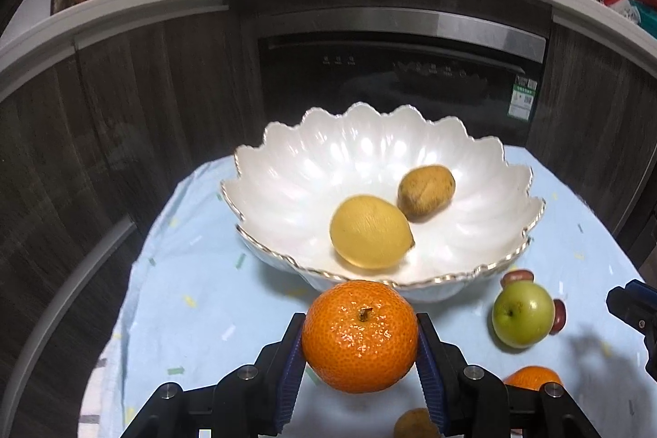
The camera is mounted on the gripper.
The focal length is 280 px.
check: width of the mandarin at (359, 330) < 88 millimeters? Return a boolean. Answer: true
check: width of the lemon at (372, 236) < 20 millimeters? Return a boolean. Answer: false
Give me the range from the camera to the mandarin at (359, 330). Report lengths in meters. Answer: 0.09 meters
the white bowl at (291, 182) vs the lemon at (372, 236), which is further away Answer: the white bowl
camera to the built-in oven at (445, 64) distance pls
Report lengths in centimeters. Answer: 41 centimeters
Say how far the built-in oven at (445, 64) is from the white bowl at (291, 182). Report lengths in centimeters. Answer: 37 centimeters
